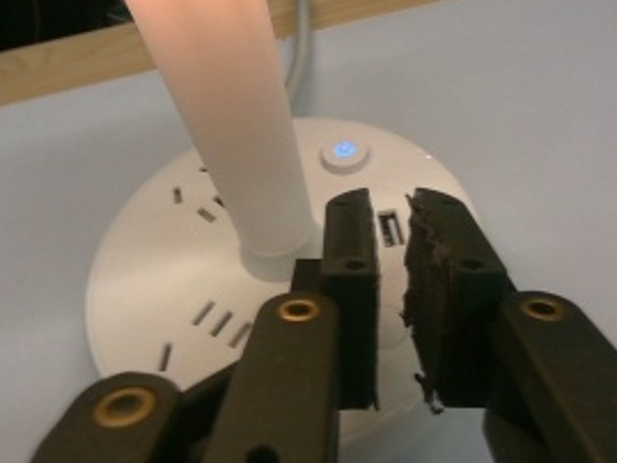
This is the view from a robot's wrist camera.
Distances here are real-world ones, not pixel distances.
Euclidean pixel 214,122–pixel 244,101	0.8 centimetres
pixel 60,344 range from camera	17.4 centimetres
viewer distance to pixel 375,450	11.5 centimetres
pixel 143,301 depth estimate	14.3 centimetres
pixel 225,129–pixel 375,450 distance	7.9 centimetres
pixel 258,154 camera range	10.6 centimetres
